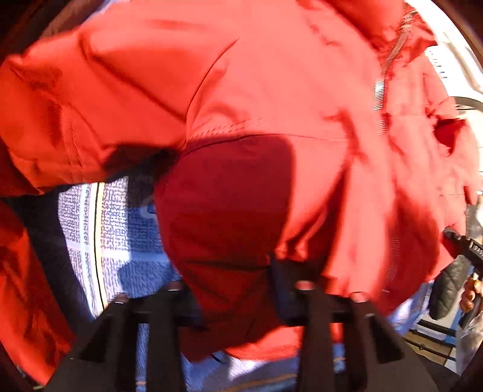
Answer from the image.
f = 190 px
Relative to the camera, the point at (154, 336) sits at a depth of 4.8cm.
